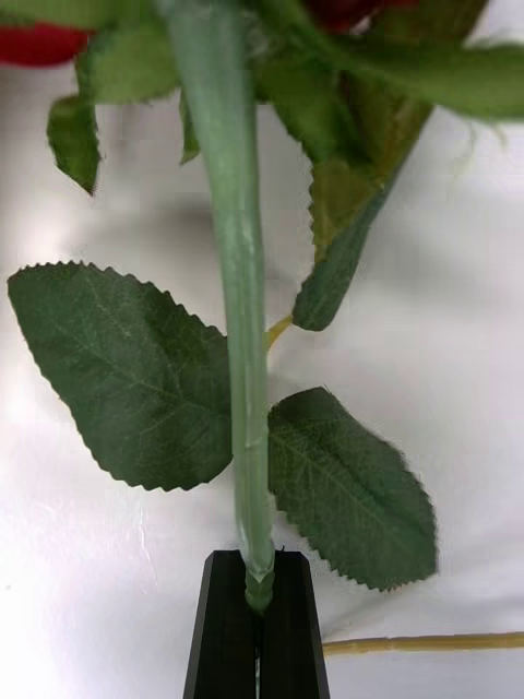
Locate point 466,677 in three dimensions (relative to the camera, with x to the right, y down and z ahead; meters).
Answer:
(0.055, 0.087, 0.112)

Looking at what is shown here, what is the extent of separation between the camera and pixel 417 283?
88mm

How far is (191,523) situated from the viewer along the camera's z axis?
11.0 cm

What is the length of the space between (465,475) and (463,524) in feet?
0.043

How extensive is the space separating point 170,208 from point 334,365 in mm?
49

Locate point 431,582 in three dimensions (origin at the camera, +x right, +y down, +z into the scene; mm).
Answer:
(43, 58, 106)

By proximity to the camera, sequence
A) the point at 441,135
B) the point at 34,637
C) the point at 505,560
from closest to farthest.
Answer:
the point at 441,135 < the point at 505,560 < the point at 34,637

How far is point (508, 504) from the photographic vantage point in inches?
3.86

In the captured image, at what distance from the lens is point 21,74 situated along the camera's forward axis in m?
0.086

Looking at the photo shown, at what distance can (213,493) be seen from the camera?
107mm

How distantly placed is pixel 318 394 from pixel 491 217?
50 mm

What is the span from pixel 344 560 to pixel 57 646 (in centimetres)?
9.6

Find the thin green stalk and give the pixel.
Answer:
(242, 328)

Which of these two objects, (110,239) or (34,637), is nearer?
(110,239)

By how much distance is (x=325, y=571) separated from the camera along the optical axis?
10.8 centimetres

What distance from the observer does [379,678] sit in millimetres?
116

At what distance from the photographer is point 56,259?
9.6 centimetres

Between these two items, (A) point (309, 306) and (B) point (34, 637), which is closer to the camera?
(A) point (309, 306)
